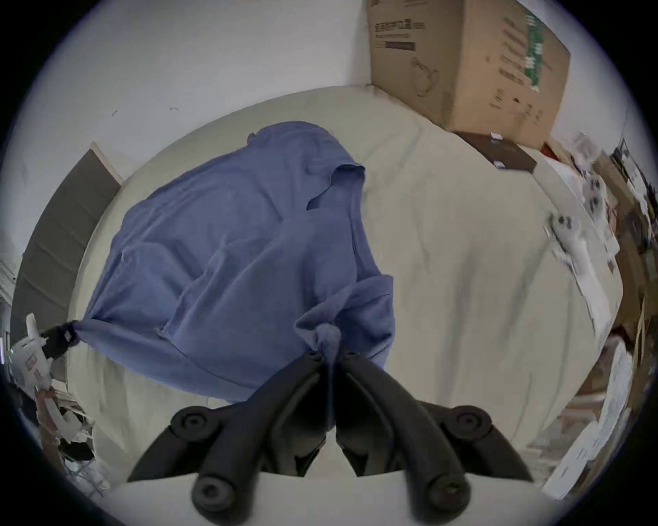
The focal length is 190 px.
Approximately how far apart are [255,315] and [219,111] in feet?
3.205

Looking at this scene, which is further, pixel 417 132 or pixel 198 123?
pixel 198 123

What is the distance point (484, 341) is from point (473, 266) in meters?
0.083

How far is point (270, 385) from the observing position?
65 millimetres

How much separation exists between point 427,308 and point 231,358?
0.192 m

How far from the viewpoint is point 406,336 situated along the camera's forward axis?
0.156 metres

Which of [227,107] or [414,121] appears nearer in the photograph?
[414,121]

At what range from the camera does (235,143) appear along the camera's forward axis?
40.2 cm

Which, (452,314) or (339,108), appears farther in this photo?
(339,108)

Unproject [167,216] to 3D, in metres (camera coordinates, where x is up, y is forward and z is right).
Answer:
(0.091, 0.282, -0.310)

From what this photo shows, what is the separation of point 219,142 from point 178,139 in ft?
1.858

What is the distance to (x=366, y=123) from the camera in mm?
366

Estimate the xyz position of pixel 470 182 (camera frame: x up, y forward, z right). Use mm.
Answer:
(132, 244, 229)

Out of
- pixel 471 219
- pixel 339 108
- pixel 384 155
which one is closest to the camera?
pixel 471 219

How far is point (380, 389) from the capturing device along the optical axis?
61mm

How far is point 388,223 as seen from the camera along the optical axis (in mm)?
218

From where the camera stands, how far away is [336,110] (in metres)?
0.432

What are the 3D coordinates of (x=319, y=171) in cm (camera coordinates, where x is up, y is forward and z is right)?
(13.2, 26.0, -1.3)

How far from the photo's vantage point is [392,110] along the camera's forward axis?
41.1 cm

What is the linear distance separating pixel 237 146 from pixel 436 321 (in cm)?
52.4

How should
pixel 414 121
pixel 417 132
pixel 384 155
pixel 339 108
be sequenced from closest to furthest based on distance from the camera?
pixel 384 155 → pixel 417 132 → pixel 414 121 → pixel 339 108

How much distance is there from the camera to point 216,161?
1.119 feet

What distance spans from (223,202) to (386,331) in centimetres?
28.7
